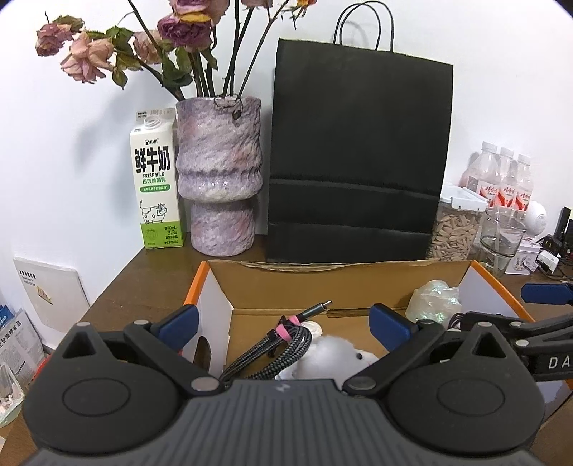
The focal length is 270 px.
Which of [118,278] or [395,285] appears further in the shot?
[118,278]

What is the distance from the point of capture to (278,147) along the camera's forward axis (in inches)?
13.52

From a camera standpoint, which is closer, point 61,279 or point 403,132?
point 403,132

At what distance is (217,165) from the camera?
0.339 metres

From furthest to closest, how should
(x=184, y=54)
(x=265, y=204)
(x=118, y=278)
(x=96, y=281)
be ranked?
1. (x=96, y=281)
2. (x=265, y=204)
3. (x=118, y=278)
4. (x=184, y=54)

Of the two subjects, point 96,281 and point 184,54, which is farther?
point 96,281

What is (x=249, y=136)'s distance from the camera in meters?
0.352

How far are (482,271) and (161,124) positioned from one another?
1.638 ft

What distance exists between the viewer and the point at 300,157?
0.349 metres

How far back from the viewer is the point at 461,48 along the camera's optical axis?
0.328 metres

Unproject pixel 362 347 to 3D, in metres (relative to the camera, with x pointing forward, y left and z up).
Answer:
(0.257, -0.082, -0.113)

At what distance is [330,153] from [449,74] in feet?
0.710

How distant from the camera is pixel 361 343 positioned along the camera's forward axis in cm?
26.3

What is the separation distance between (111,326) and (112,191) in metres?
0.363

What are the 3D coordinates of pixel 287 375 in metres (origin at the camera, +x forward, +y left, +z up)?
(0.163, -0.002, -0.090)

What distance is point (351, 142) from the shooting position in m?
0.336

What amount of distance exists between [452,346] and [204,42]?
33.9cm

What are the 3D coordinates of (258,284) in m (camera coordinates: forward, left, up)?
(0.283, 0.028, -0.047)

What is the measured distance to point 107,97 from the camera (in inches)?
16.09

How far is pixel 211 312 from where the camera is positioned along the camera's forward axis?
0.781 ft

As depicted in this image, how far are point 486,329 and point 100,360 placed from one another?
0.429ft

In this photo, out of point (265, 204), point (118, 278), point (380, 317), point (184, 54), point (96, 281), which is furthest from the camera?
point (96, 281)

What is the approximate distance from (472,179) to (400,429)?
0.527 meters
